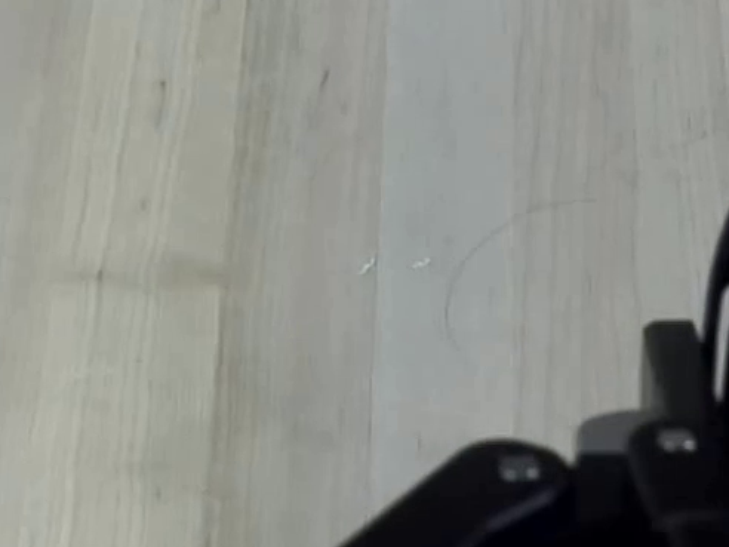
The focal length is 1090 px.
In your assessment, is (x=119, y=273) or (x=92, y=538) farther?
(x=119, y=273)

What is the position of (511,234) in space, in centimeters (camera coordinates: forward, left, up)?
(33.7, -4.6, 1.2)

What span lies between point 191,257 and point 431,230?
6.9 centimetres

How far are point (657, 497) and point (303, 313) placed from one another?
0.213 metres

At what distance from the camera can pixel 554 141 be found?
0.350 metres

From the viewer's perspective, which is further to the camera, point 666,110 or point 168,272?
point 666,110

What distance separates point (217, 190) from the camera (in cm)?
32.6

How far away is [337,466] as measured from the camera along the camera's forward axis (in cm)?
30.6

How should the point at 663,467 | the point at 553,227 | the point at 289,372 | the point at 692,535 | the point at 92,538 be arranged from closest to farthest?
1. the point at 692,535
2. the point at 663,467
3. the point at 92,538
4. the point at 289,372
5. the point at 553,227

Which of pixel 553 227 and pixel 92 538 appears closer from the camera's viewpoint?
pixel 92 538

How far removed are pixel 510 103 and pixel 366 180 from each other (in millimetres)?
56

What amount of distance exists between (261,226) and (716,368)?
0.640ft

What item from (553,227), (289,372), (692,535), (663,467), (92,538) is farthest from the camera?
(553,227)

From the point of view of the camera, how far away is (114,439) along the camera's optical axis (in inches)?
11.82

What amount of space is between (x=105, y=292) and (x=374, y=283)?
7.2 cm

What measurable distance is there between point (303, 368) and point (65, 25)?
0.392ft

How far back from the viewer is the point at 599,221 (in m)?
0.343

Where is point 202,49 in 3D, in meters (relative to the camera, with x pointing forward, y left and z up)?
(0.339, 0.046, 0.066)

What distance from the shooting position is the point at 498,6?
14.26 inches

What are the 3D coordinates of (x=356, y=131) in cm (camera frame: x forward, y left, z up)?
(33.9, 0.2, 4.3)

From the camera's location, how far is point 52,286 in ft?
1.018

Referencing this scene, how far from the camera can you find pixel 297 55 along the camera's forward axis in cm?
34.4

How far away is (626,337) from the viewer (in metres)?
0.332
